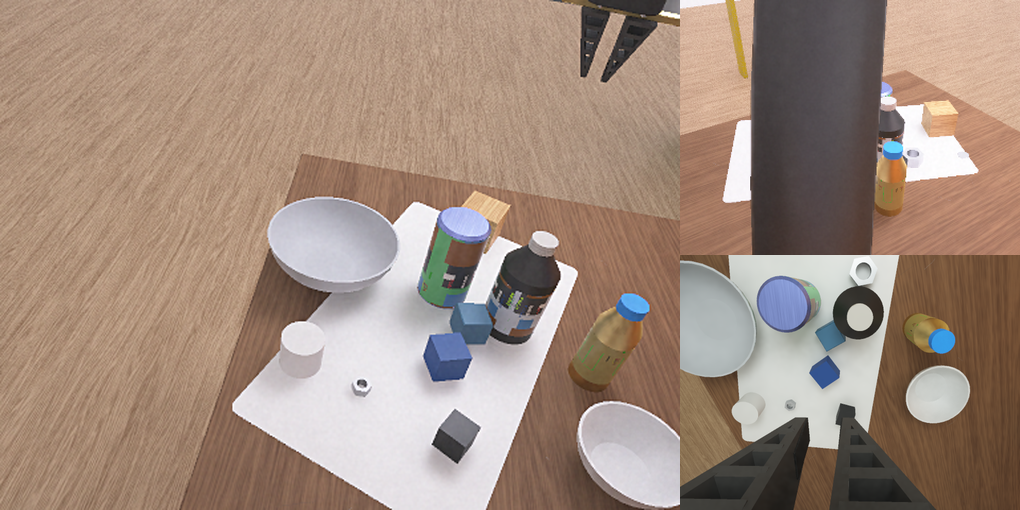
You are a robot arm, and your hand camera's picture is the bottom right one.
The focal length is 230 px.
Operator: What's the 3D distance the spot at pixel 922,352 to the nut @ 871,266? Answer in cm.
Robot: 17.8 cm
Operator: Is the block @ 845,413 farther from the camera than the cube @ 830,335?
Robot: yes
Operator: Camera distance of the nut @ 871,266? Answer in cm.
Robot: 34.9 cm
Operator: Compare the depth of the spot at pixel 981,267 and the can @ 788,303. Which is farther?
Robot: the spot at pixel 981,267
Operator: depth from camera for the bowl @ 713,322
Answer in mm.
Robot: 395 mm
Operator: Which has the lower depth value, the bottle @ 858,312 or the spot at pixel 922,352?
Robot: the bottle @ 858,312
